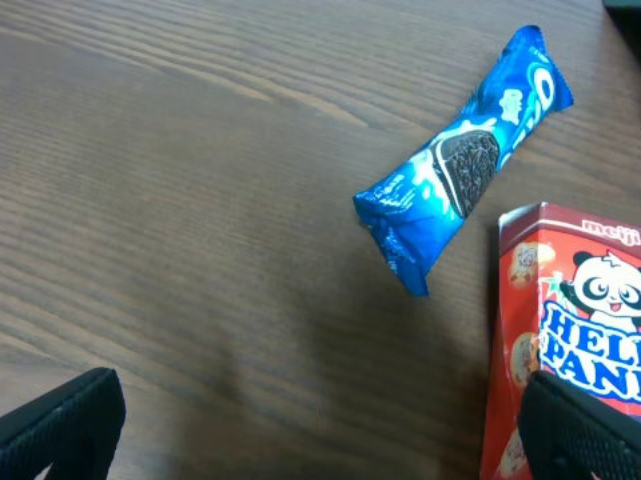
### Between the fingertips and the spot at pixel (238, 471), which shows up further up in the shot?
the fingertips

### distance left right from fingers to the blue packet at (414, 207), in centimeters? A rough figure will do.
right by 4

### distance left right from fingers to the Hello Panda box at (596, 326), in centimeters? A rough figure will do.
right by 10

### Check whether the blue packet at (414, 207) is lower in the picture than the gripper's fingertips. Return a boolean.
false

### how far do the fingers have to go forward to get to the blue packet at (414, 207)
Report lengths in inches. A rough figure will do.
4

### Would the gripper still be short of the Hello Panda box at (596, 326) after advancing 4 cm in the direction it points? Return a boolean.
true

